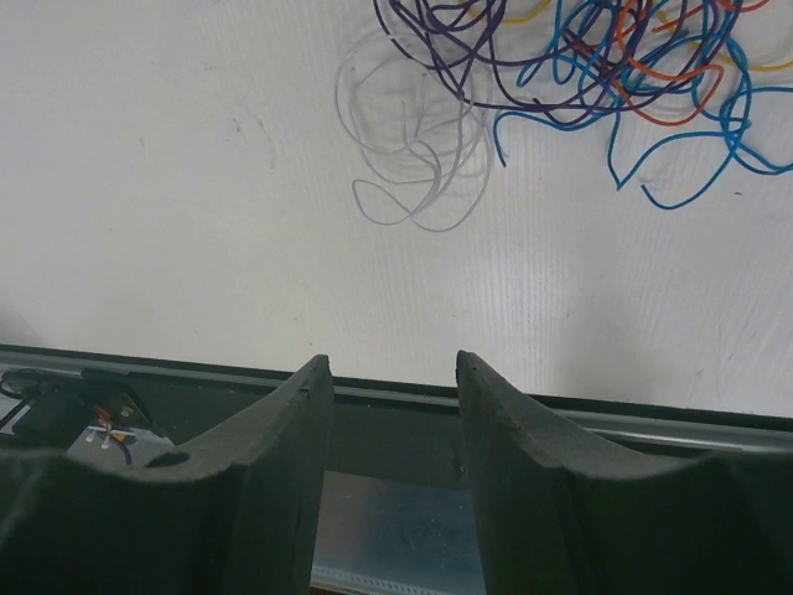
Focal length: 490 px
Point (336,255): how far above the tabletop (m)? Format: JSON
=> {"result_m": 0.000}
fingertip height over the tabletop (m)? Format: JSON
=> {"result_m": 0.169}
